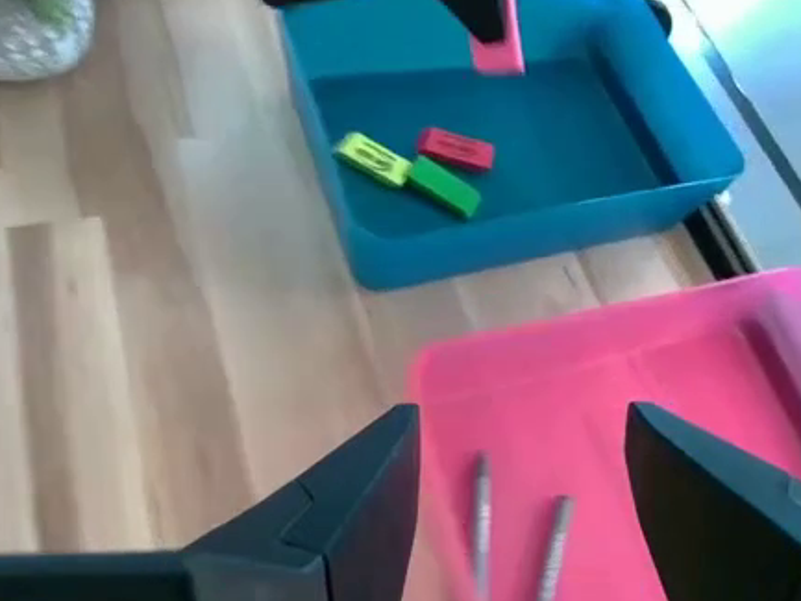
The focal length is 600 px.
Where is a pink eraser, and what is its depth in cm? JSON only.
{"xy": [448, 147], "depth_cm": 39.8}
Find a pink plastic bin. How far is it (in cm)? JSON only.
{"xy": [735, 352], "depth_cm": 39.9}
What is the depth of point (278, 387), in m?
0.311
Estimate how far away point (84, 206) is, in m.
0.326
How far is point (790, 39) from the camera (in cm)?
226.9
